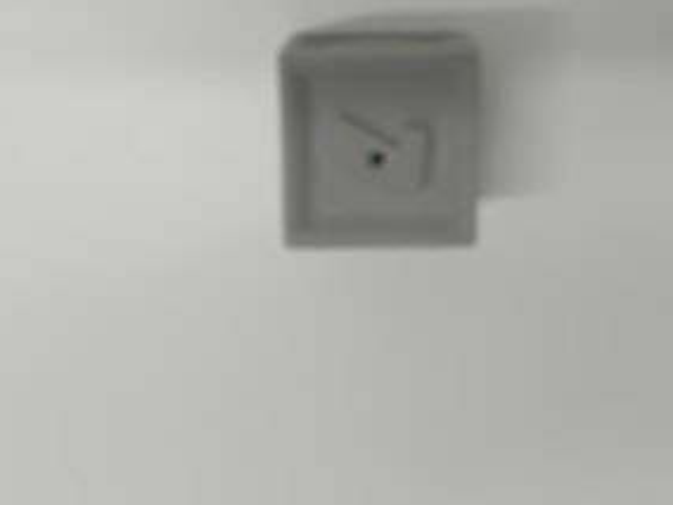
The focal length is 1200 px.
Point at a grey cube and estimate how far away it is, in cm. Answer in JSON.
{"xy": [382, 105], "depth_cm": 32.5}
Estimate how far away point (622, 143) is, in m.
0.379
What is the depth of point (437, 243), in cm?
33.5
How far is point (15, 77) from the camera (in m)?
0.375
